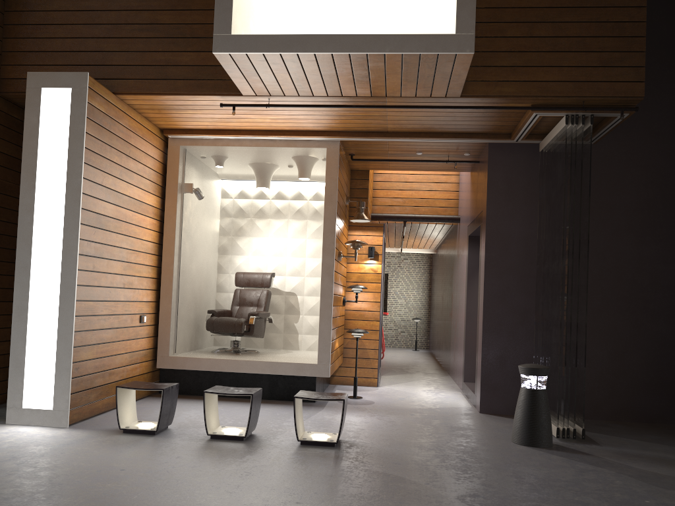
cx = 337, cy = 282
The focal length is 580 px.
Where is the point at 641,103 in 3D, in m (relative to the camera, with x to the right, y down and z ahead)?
(3.37, -1.98, 6.47)

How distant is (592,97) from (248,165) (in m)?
4.23

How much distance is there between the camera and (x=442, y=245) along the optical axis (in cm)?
1254

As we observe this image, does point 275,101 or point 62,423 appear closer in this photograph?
point 62,423

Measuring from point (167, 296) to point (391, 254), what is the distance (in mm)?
9981

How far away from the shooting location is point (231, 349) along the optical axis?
7516 mm

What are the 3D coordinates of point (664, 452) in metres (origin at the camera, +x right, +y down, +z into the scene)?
(2.79, 1.46, 4.98)

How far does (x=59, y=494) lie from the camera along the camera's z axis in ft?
11.0

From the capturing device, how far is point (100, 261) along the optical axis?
5437mm

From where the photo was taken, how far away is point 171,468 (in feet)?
13.0

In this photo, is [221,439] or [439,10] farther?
[439,10]

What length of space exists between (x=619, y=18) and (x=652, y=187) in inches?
80.7

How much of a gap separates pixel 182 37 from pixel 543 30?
131 inches

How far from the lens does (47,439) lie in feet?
15.0

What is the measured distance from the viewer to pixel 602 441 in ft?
17.5

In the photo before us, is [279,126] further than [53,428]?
Yes

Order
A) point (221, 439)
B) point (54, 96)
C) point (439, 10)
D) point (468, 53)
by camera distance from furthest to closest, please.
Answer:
point (439, 10) → point (54, 96) → point (221, 439) → point (468, 53)

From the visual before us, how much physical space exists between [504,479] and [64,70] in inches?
211

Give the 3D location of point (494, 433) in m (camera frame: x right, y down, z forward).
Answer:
(1.48, 1.42, 5.49)

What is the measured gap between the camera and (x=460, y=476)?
159 inches

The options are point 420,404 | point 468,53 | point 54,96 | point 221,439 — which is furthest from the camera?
point 420,404

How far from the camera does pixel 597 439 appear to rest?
542 centimetres

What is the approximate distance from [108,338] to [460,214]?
5.75m
